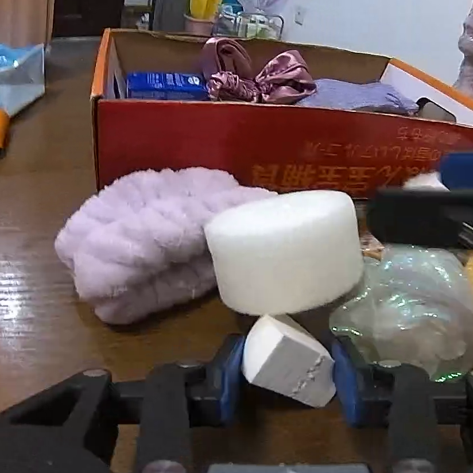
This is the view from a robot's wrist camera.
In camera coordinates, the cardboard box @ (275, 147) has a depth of 0.240 metres.
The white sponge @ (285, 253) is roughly 0.050 metres across.
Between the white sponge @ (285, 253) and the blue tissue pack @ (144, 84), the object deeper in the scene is the blue tissue pack.
